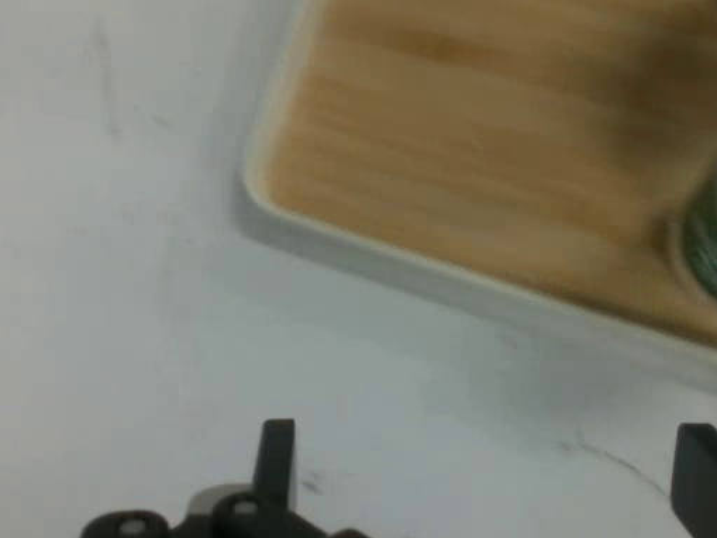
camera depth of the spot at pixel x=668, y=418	13.4 in.
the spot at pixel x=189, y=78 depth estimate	15.8 in.
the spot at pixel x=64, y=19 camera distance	16.4 in.
